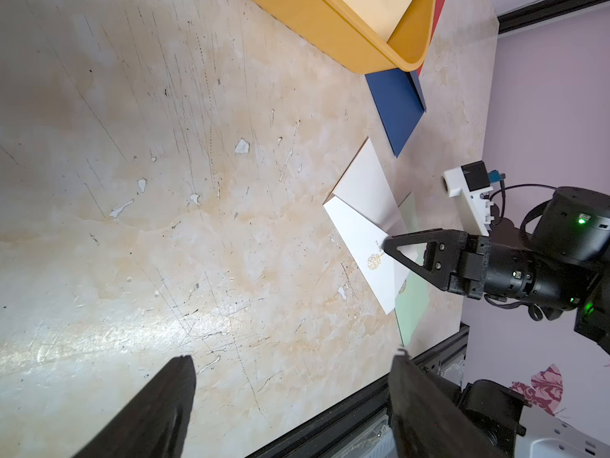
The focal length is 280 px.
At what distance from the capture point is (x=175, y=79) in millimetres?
174

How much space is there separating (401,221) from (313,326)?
212 millimetres

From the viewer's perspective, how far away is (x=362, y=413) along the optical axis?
40.6 centimetres

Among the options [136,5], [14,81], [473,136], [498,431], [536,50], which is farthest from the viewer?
[536,50]

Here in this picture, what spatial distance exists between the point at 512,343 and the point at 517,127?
495 mm

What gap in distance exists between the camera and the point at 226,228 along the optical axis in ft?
0.710

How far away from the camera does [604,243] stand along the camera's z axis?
11.37 inches

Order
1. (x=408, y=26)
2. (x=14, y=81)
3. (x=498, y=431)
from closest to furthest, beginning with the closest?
(x=14, y=81) → (x=408, y=26) → (x=498, y=431)

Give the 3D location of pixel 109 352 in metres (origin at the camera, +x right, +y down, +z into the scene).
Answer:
(-0.124, 0.073, 0.168)

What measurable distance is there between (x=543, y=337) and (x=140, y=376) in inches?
32.52

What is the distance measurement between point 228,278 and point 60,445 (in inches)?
5.23

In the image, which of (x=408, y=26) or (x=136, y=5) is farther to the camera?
(x=408, y=26)

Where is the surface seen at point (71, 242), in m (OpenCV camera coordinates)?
(-0.132, 0.007, 0.147)

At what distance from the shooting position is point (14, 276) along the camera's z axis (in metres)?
0.132

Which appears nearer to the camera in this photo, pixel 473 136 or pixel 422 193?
pixel 422 193

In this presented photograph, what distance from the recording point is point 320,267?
0.306 m

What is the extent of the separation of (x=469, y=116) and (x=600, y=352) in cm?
52.3

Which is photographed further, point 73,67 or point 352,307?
point 352,307

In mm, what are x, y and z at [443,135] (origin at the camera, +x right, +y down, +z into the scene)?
(247, -159, 508)

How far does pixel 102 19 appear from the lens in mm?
142

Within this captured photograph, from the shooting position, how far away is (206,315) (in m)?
0.214

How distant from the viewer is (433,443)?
72 millimetres

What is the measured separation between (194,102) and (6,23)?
94 millimetres
